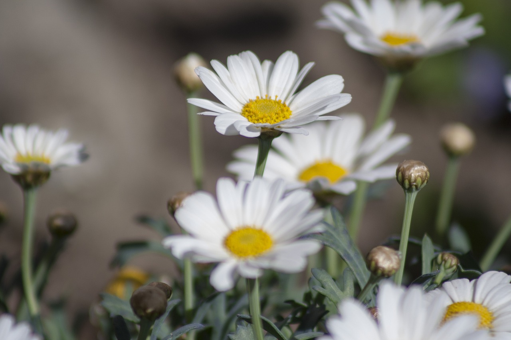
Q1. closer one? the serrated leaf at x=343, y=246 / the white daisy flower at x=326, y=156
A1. The serrated leaf.

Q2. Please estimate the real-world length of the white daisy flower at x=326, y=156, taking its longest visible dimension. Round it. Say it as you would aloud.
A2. Two inches.

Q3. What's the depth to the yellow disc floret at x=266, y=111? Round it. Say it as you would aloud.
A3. Seven inches.

